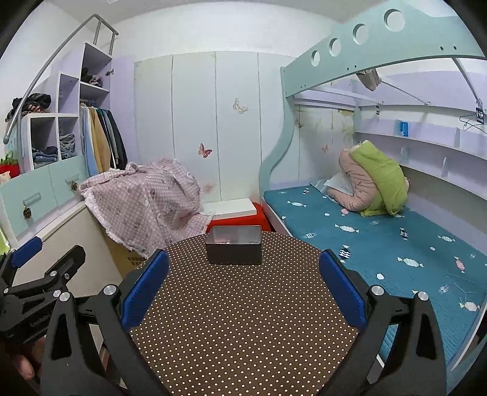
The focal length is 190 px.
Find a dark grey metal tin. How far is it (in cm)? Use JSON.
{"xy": [233, 248], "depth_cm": 45.3}
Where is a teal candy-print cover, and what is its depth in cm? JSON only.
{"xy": [380, 244], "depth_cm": 86.8}
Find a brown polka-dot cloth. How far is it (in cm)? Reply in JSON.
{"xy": [243, 305], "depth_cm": 34.5}
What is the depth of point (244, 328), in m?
0.29
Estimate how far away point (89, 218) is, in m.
0.85
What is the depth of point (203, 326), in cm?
29.2
